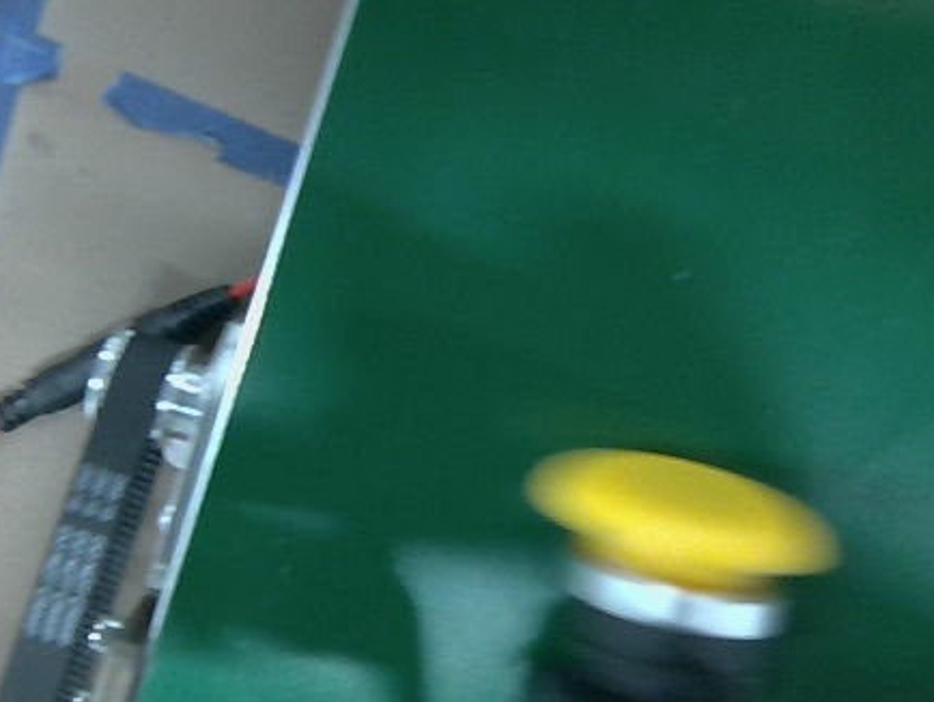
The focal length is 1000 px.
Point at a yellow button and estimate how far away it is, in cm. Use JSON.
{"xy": [676, 526], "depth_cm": 15.6}
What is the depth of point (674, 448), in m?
0.165
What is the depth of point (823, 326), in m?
0.163
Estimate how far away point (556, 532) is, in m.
0.167
